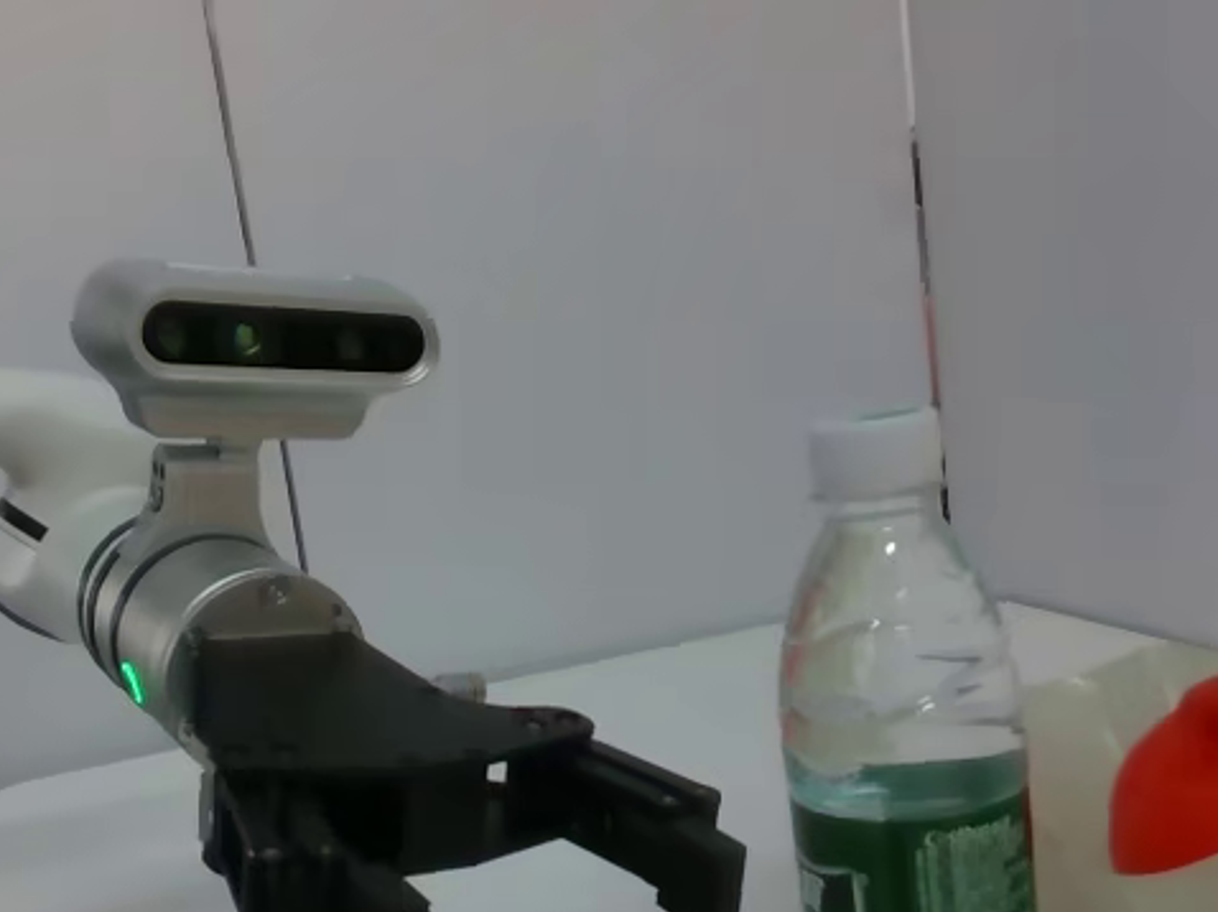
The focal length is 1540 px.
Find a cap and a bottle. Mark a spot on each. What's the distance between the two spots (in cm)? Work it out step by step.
Cap: at (880, 454), depth ≈ 37.1 cm
Bottle: at (903, 734), depth ≈ 37.3 cm
Gap across the image ≈ 6.8 cm
Depth gap = 37.3 − 37.1 = 0.2 cm
Straight-line distance = √(gap across the image² + depth gap²) = √(6.8² + 0.2²) = 6.8 cm
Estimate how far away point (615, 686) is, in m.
0.858
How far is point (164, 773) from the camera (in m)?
0.815
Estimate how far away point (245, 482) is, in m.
0.450
